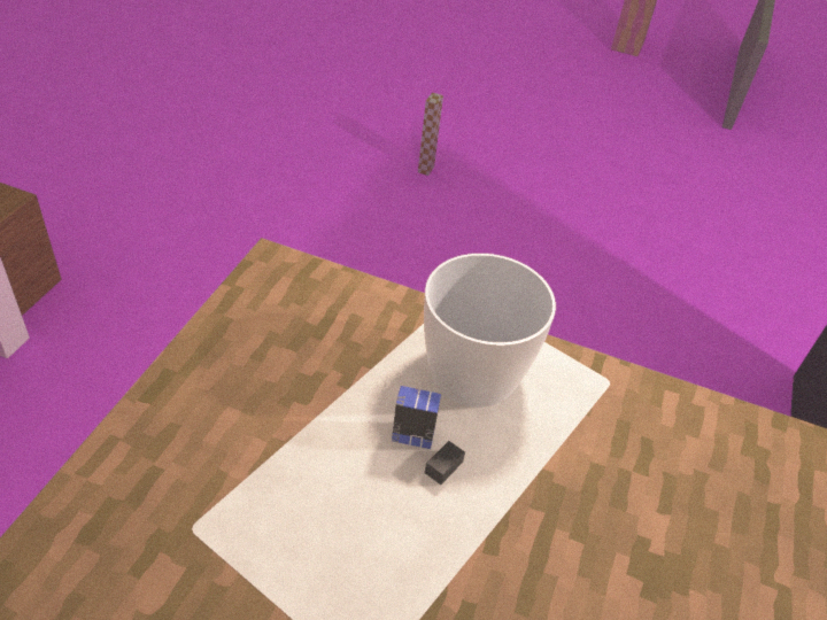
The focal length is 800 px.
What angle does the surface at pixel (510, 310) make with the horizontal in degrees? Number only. 81
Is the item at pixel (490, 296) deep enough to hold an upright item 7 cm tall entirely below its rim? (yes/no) Yes.
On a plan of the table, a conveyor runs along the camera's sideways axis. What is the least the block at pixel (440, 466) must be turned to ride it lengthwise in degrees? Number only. 51
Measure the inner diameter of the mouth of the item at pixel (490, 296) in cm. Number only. 15
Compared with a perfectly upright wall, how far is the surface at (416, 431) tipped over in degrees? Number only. 0
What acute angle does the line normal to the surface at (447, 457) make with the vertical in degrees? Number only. 0
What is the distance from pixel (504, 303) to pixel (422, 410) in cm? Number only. 22
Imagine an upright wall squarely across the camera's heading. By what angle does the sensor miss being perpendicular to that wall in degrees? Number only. 45
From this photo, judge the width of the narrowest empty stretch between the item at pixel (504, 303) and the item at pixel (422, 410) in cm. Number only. 4
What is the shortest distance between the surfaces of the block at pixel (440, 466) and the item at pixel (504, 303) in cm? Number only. 7
